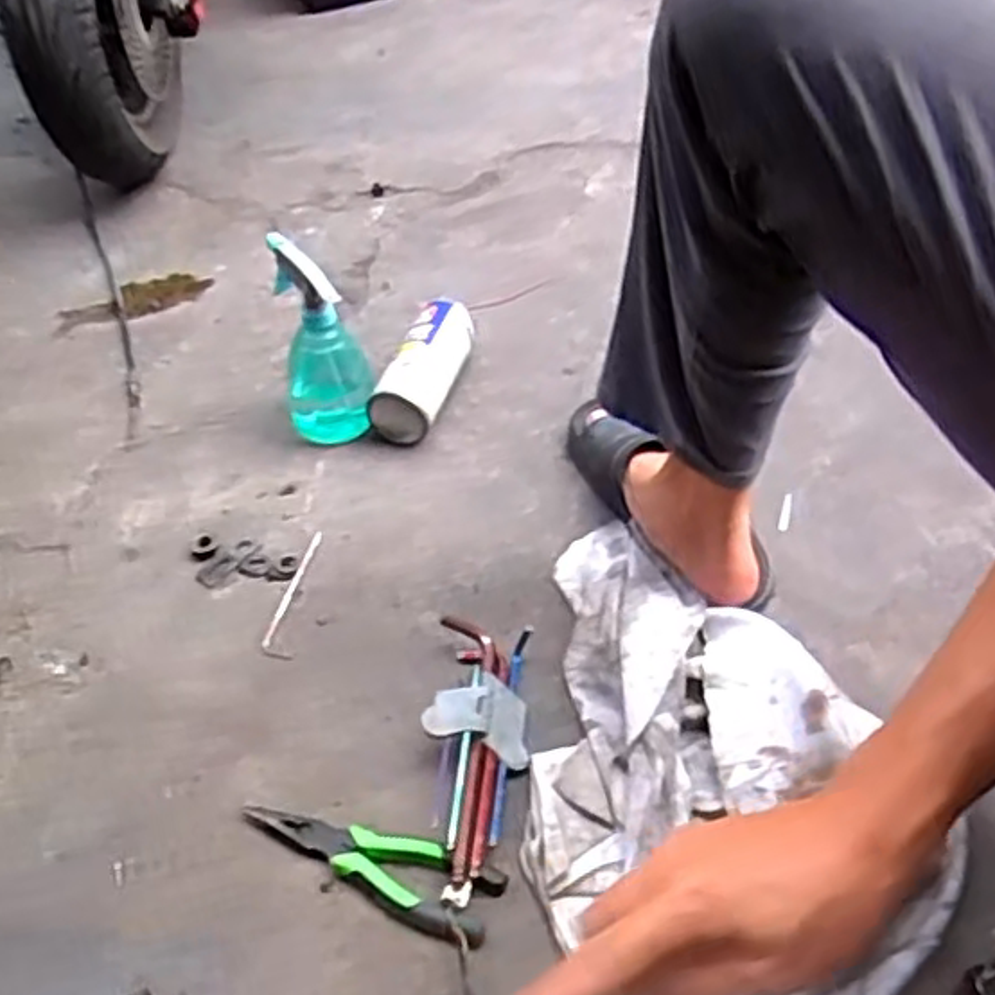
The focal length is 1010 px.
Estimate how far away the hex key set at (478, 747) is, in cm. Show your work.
Opposite edges: (465, 620), (454, 912)
True size across the line of sight ≈ 21.5 cm
Size in the image = √((465 - 454)² + (912 - 620)²) = 292 px
Depth = focal length · true size / size in the image = 1010 · 21.5 / 292 = 74.4 cm
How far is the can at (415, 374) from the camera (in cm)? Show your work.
Opposite edges: (461, 302), (385, 442)
True size across the line of sight ≈ 16.1 cm
Size in the image = √((461 - 385)² + (442 - 302)²) = 159 px
Depth = focal length · true size / size in the image = 1010 · 16.1 / 159 = 102.3 cm
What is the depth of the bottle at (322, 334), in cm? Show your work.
Opposite edges: (290, 240), (317, 447)
True size across the line of sight ≈ 20.2 cm
Size in the image = √((317 - 290)² + (447 - 240)²) = 209 px
Depth = focal length · true size / size in the image = 1010 · 20.2 / 209 = 97.6 cm
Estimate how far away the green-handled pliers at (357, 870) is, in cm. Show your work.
Opposite edges: (250, 806), (475, 950)
True size across the line of sight ≈ 18.4 cm
Size in the image = √((475 - 250)² + (950 - 806)²) = 267 px
Depth = focal length · true size / size in the image = 1010 · 18.4 / 267 = 69.6 cm
